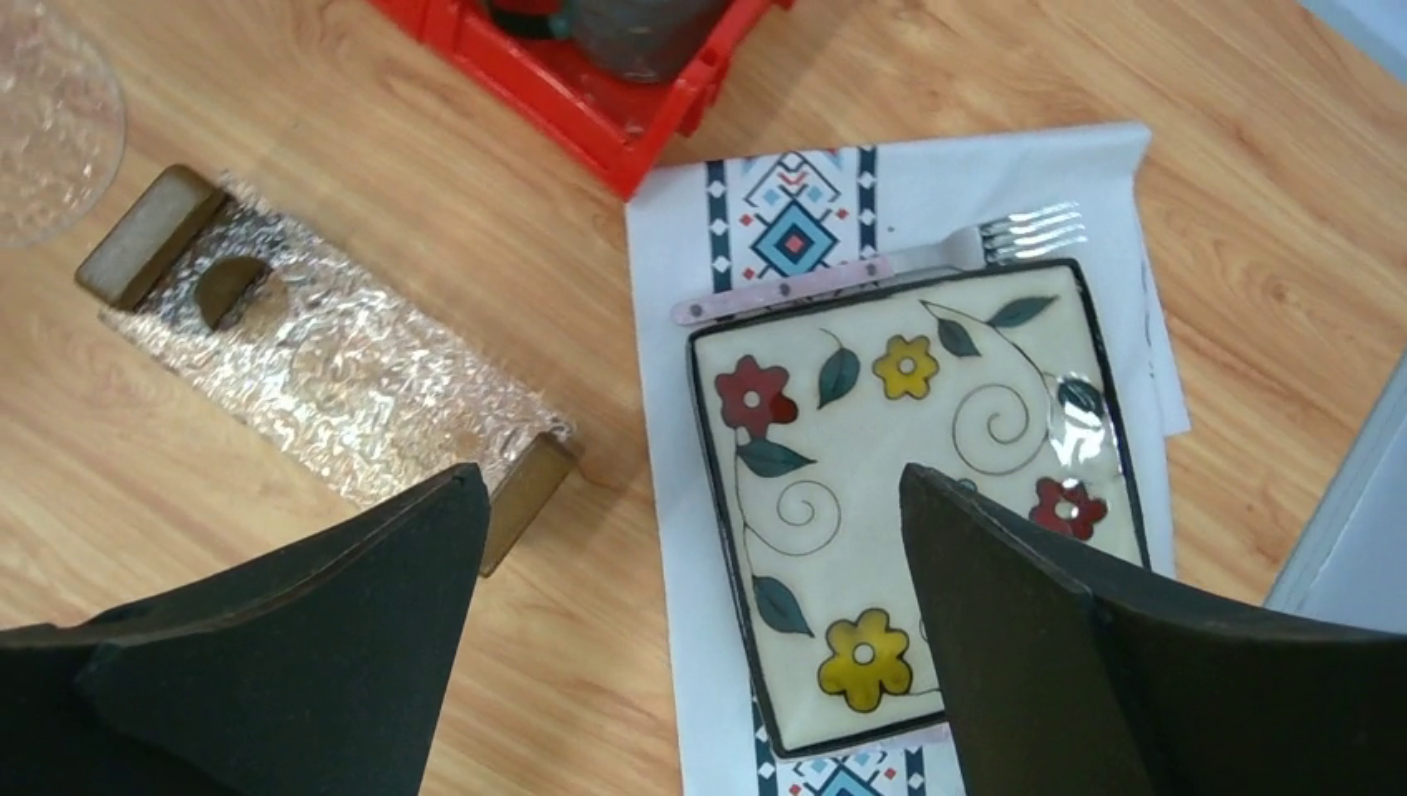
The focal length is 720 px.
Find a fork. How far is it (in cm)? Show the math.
Pixel: (1012, 239)
Opposite edges: (677, 322), (1081, 221)
Size in the image = √((1081 - 677)² + (322 - 221)²) = 416 px
True size ≈ 22.3 cm
Distance = focal length · true size / size in the image = 720 · 22.3 / 416 = 38.6 cm
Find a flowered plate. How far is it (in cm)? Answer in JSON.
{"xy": [939, 372], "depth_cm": 36.3}
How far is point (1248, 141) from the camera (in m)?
0.41
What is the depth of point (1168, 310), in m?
0.40
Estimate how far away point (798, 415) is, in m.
0.35
